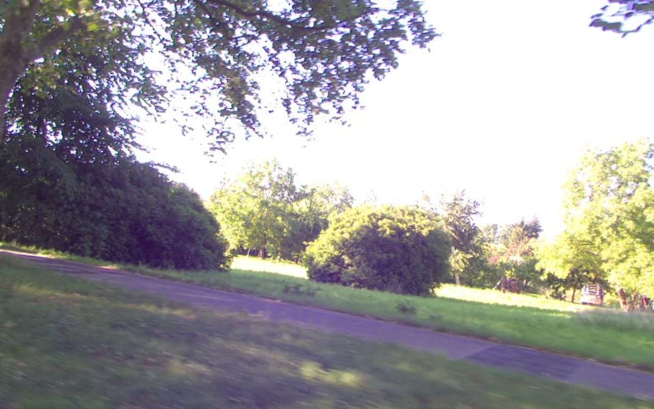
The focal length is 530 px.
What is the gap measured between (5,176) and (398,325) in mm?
19942

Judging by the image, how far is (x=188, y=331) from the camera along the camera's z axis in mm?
6653

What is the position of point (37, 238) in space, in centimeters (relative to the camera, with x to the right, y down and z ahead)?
(-1271, 147, 2348)

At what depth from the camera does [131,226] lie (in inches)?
969

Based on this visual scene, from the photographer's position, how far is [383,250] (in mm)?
35427

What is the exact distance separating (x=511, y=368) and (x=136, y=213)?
67.7ft

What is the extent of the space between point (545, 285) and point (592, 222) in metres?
14.5

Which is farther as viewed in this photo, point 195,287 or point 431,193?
point 431,193

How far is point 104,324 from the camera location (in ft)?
22.2

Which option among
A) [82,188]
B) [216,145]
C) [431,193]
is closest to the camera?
[216,145]

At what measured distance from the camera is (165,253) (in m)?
23.7

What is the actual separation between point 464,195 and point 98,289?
49791mm

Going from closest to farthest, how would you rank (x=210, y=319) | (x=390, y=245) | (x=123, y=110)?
(x=210, y=319)
(x=123, y=110)
(x=390, y=245)

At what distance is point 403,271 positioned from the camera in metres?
34.0

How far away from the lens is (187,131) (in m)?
18.8

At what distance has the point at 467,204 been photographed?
54274 mm

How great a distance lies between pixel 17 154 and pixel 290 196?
44853 mm

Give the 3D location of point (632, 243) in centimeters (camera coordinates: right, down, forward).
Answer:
(2190, 271, 3825)

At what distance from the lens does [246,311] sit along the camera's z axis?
9.09 m

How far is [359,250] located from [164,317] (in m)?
27.1

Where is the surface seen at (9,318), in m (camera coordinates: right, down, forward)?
(-3.86, 1.34, 6.40)

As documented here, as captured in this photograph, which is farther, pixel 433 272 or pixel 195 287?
pixel 433 272

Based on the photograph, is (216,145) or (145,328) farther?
(216,145)
